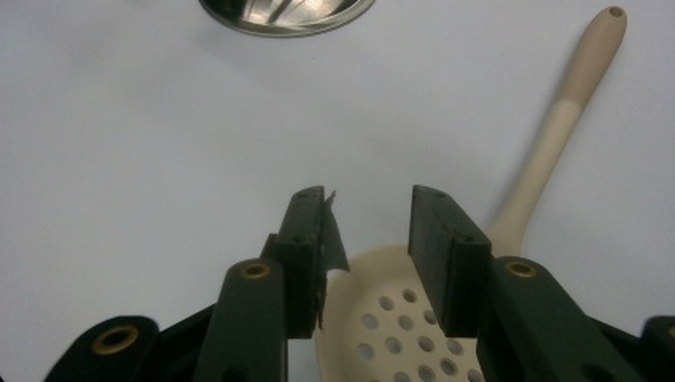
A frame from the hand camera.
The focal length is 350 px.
Is the point at 570,263 further back in the scene than the point at 261,126?
Answer: No.
Is the point at 207,298 further back in the scene than the point at 608,69?
Answer: No.
Is the point at 265,311 further back in the scene than the point at 468,120?
Answer: No.
What's the z-distance of the point at 182,83 from the camera? Use inches. Roughly is fine. Tell me briefly.
Answer: About 9 inches.
I want to know how far the point at 182,83 is from the point at 265,311. Use inches. Roughly is fine. Tell me briefly.
Answer: Around 8 inches.
